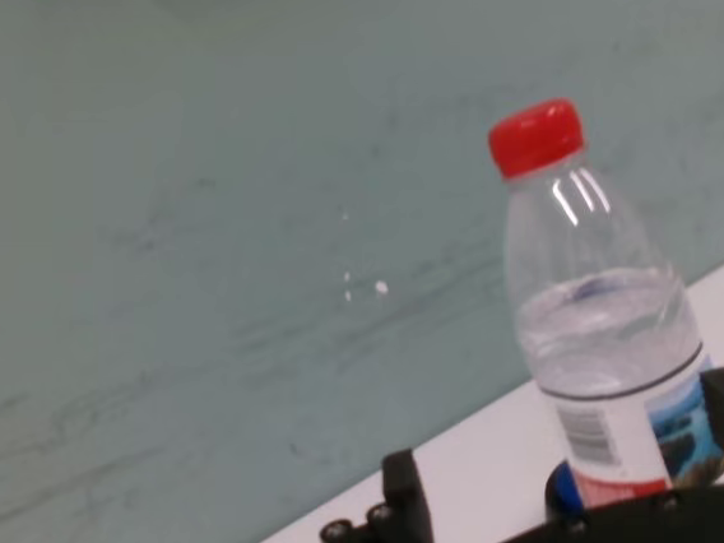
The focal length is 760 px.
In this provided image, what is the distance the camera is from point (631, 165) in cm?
64.3

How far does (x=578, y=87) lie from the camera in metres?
0.617

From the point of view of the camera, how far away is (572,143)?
0.895ft

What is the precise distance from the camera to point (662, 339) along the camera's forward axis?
0.890 ft

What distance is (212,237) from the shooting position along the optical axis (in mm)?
516

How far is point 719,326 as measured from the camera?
1.920ft

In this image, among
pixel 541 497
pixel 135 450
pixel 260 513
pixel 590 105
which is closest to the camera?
pixel 541 497

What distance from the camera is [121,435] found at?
1.656ft

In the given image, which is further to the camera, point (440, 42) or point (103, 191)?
point (440, 42)

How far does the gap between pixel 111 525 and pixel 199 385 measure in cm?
10.5

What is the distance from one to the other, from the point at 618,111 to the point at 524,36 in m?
0.107

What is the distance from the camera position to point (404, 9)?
55.5 centimetres

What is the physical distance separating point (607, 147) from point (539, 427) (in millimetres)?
243

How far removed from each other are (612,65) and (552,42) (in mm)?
61

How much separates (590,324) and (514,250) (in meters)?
0.040

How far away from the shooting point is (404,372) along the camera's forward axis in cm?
57.8

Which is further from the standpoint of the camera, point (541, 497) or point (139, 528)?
point (139, 528)

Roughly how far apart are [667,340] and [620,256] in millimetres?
34

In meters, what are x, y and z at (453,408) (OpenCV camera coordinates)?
(0.072, 0.108, 0.596)

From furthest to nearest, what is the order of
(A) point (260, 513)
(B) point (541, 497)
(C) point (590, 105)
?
(C) point (590, 105)
(A) point (260, 513)
(B) point (541, 497)

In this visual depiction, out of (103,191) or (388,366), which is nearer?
(103,191)

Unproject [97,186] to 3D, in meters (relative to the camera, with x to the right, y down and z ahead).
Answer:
(-0.164, -0.053, 0.488)

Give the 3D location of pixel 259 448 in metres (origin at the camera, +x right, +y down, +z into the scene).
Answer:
(-0.072, 0.125, 0.540)
